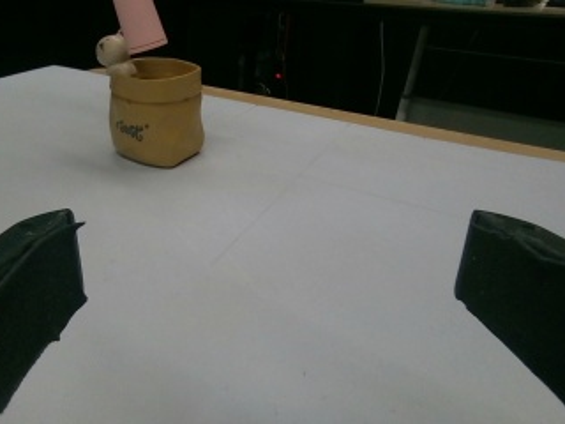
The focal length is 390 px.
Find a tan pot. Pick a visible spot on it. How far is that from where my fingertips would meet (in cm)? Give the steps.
Where the fingertips would meet: pixel (266, 234), depth ≈ 11.2 cm
Tan pot: pixel (158, 96), depth ≈ 29.8 cm
Forward = object depth - fingertip depth = 29.8 - 11.2 = 18.6 cm
Right of the fingertips ≈ -6.9 cm
Down from the fingertips ≈ -9.6 cm
Straight-line distance = √(forward² + right² + down²) = √(18.6² + (-6.9)² + (-9.6)²) = 22.0 cm
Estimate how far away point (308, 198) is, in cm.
29.4
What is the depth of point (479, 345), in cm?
18.1
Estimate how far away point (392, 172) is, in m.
0.332
